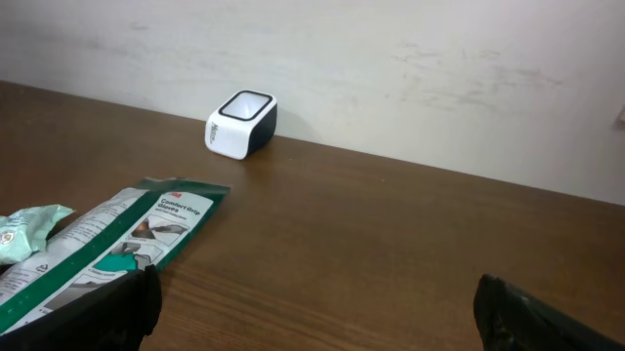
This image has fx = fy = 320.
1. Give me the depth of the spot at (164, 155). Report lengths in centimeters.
53.7 centimeters
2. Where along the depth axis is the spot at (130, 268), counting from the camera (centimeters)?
30.0 centimeters
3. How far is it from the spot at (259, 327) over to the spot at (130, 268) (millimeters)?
137 millimeters
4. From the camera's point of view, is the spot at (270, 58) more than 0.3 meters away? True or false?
true
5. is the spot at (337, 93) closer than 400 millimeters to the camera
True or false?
false
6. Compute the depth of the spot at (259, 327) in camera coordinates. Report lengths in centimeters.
27.7 centimeters
